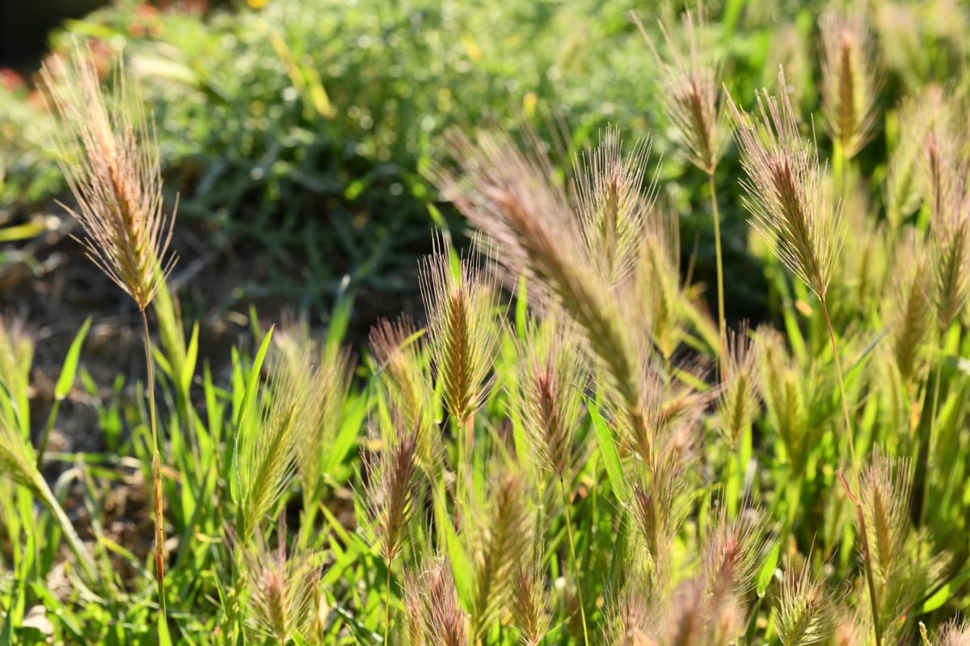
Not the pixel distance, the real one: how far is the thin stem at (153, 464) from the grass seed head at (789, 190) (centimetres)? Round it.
About 23 centimetres.
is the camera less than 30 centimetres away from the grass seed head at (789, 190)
No
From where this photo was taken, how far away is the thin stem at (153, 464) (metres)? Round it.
I'd say 0.50 metres.
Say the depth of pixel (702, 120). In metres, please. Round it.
0.56 metres or so.
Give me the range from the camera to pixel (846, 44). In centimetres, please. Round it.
Maybe 64 centimetres.
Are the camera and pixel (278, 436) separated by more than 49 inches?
No
